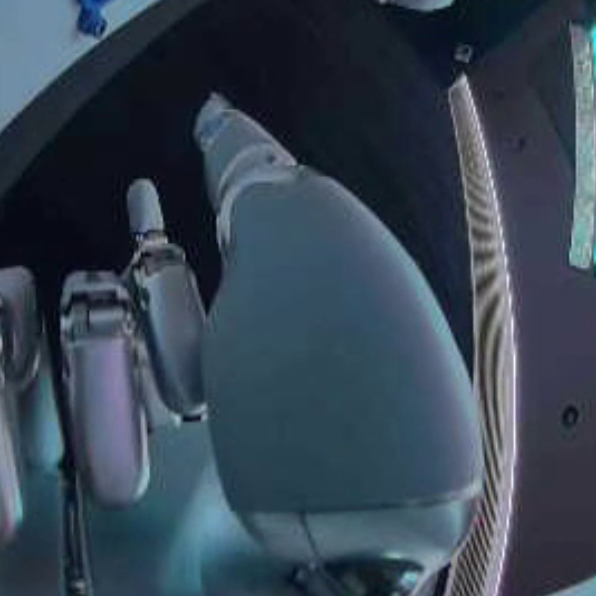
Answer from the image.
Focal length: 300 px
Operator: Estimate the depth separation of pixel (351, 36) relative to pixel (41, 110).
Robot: 1.25 metres
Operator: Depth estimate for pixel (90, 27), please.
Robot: 0.16 metres
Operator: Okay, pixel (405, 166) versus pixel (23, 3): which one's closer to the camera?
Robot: pixel (23, 3)
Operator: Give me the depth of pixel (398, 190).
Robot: 1.29 metres
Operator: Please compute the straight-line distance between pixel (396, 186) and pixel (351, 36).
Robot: 0.78 metres
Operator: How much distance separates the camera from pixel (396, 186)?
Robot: 1.29 metres
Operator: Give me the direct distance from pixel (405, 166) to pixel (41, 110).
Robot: 1.47 metres
